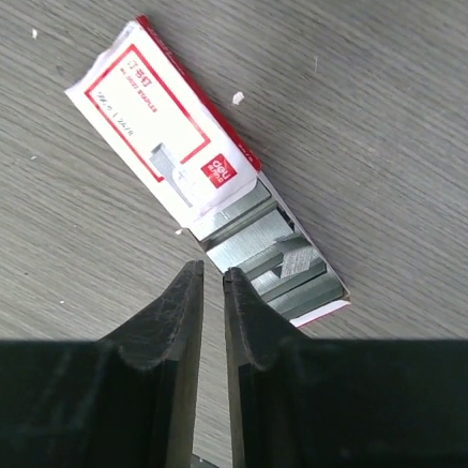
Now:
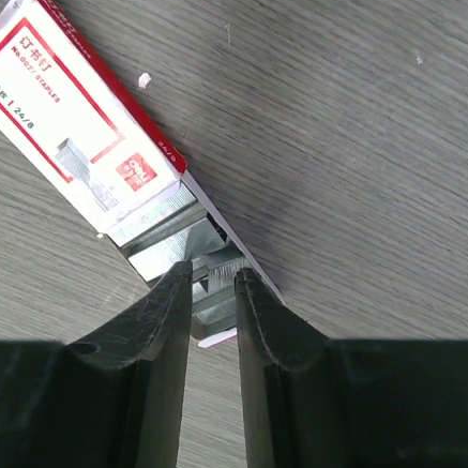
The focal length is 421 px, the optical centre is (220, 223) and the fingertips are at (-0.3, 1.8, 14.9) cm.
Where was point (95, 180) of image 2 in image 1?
[183, 179]
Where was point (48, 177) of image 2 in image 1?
[141, 177]
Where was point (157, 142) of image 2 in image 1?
[238, 145]
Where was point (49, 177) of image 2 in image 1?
[142, 177]
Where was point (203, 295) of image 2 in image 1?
[276, 284]
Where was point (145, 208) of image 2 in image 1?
[224, 203]
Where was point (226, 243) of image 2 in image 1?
[295, 233]
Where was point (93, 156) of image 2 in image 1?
[183, 158]
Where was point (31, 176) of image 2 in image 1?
[126, 175]
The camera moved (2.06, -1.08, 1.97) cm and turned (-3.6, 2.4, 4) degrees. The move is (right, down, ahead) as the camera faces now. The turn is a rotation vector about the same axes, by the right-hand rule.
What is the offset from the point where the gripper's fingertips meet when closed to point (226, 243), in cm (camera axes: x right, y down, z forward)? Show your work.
In image 1: (295, 233)
Lens distortion: small
Without the rotation = (295, 233) rotated by (3.6, -2.4, -4) degrees = (277, 202)
Disparity in x = 277 − 226 = 51 px
Pixels from centre = 277 − 220 = 57 px
Depth = (focal length × move right − pixels from centre × move ahead) ÷ disparity = (421 × 2.06 − 57 × 1.97) ÷ 51 = (867.26 − 112.29) ÷ 51 = 754.97 ÷ 51 = 14.8 cm
Right of the camera = (x − centre x) × depth ÷ focal length = (226 − 220) × 14.8 ÷ 421 = 0.2 cm
Down from the camera = (y − centre y) × depth ÷ focal length = (243 − 223) × 14.8 ÷ 421 = 0.7 cm
From the fingertips = (right, down, depth) − fingertips = (0.2, 0.7, 14.8) − (-0.3, 1.8, 14.9) = (0.5, -1.1, -0.1) cm
Is that point where the fingertips would close? maybe
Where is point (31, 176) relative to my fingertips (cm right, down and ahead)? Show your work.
In image 1: (126, 175)
Lens distortion: small
Without the rotation = (126, 175) rotated by (3.6, -2.4, -4) degrees = (102, 155)
Disparity in x = 102 − 31 = 71 px
Pixels from centre = 102 − 220 = -118 px
Depth = (focal length × move right − pixels from centre × move ahead) ÷ disparity = (421 × 2.06 − (-118) × 1.97) ÷ 71 = (867.26 − (-232.46)) ÷ 71 = 1099.72 ÷ 71 = 15.5 cm
Right of the camera = (x − centre x) × depth ÷ focal length = (31 − 220) × 15.5 ÷ 421 = -7.0 cm
Down from the camera = (y − centre y) × depth ÷ focal length = (176 − 223) × 15.5 ÷ 421 = -1.7 cm
From the fingertips = (right, down, depth) − fingertips = (-7.0, -1.7, 15.5) − (-0.3, 1.8, 14.9) = (-6.7, -3.5, 0.6) cm
Is that point where the fingertips would close? no
